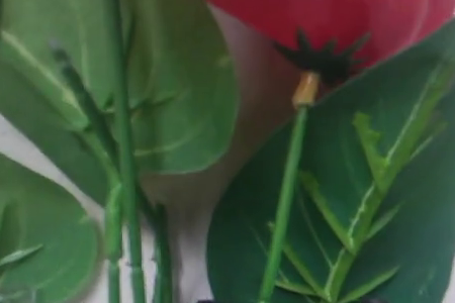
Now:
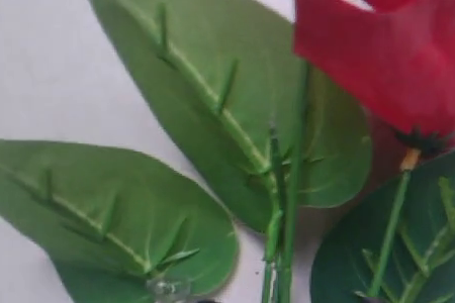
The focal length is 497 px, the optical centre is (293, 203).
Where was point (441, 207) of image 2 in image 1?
[362, 156]
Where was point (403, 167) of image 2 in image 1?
[297, 100]
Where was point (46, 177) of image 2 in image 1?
out of view
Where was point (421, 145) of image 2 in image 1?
[317, 65]
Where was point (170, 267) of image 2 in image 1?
[6, 272]
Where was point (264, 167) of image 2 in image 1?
[83, 117]
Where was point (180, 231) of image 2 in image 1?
[5, 223]
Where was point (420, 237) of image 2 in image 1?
[339, 201]
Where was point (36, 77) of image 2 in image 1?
out of view
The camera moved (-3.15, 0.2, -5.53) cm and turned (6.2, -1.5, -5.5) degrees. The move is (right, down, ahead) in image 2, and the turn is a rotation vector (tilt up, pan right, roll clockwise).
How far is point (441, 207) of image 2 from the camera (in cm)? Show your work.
Match in image 1: (362, 156)
Lens distortion: small
Without the rotation = (362, 156) rotated by (-6.2, 1.5, 5.5) degrees = (377, 217)
Parallax in x = 377 - 441 = -64 px
Pixels from centre = 377 - 293 = 84 px
Depth = (focal length × move right - pixels from centre × move ahead) / parallax = (497 × (-3.15) - 84 × (-5.53)) / (-64) = (-1565.55 - (-464.52)) / (-64) = -1101.03 / (-64) = 17.2 cm
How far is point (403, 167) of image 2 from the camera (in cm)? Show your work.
Match in image 1: (297, 100)
Lens distortion: small
Without the rotation = (297, 100) rotated by (-6.2, 1.5, 5.5) degrees = (317, 156)
Parallax in x = 317 - 403 = -86 px
Pixels from centre = 317 - 293 = 24 px
Depth = (focal length × move right - pixels from centre × move ahead) / parallax = (497 × (-3.15) - 24 × (-5.53)) / (-86) = (-1565.55 - (-132.72)) / (-86) = -1432.83 / (-86) = 16.7 cm
